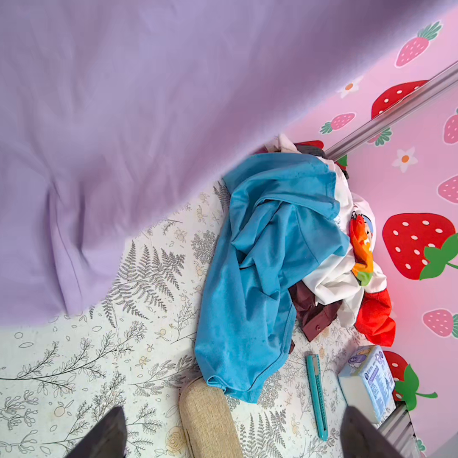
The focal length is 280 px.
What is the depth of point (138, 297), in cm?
37.4
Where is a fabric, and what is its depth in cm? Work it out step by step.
Location: (279, 236)
Endpoints: (251, 402), (297, 154)
Size in pixels = sqrt((297 - 251)**2 + (402 - 154)**2) = 252 px
Real size ~ 40.7 cm
Distance = focal length * real size / size in pixels = 280 * 40.7 / 252 = 45.2 cm
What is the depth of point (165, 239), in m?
0.429
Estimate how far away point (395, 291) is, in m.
0.798
